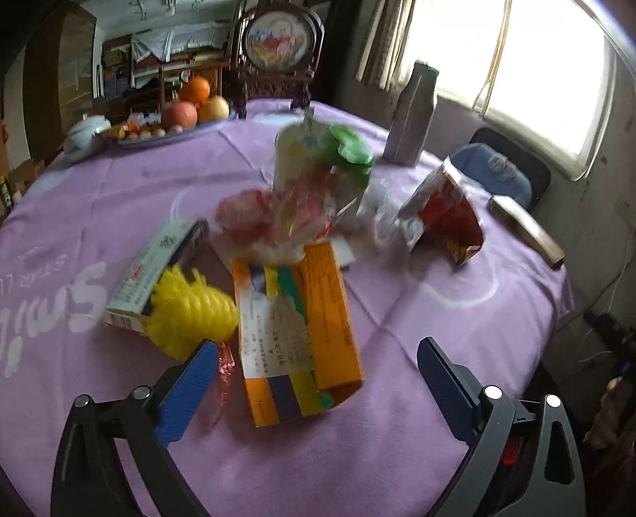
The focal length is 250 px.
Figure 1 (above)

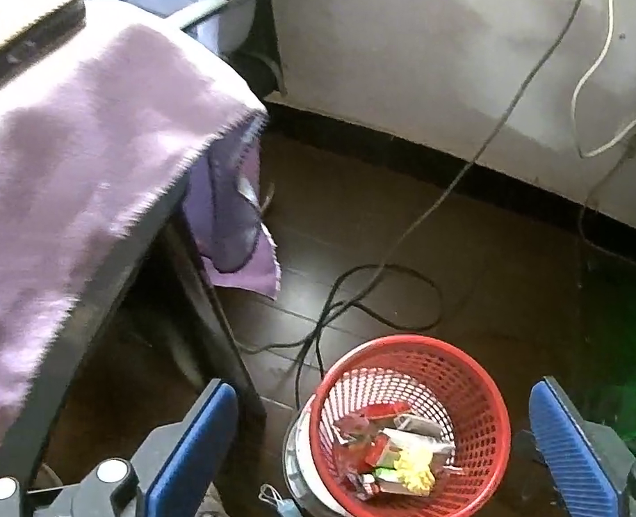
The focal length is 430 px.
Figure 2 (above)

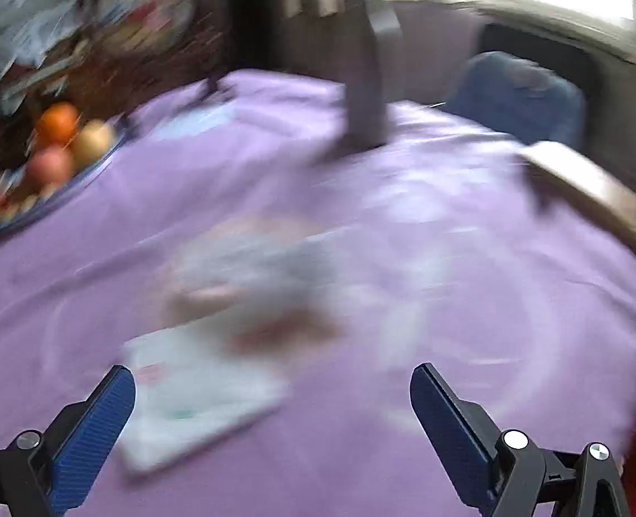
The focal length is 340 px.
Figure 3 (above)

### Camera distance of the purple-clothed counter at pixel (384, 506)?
0.120m

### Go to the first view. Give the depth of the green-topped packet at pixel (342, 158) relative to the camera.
0.156m

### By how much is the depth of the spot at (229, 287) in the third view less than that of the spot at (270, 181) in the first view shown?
0.063m

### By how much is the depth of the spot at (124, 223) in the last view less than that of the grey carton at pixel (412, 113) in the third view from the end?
0.050m

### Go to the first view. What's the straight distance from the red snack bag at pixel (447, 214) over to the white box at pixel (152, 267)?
0.249m

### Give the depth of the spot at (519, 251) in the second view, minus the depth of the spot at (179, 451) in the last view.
0.880m

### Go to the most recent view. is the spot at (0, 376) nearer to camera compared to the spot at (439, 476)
No

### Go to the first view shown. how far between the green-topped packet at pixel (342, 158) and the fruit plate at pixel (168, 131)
0.429m

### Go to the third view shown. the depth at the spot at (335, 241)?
0.256m

